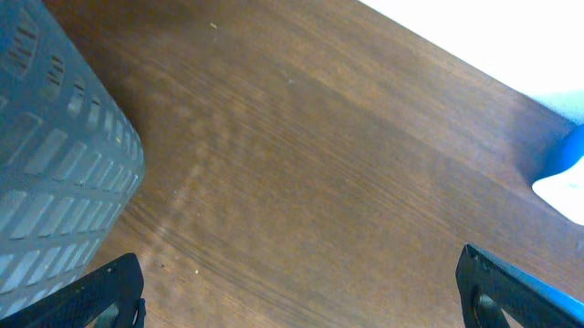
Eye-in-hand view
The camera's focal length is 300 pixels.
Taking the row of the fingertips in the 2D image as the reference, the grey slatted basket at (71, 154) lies above it.
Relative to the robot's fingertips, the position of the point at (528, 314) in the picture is lower.
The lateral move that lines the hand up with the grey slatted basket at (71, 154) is 13.4 cm to the left.
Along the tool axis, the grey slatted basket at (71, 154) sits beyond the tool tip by 9.3 cm.
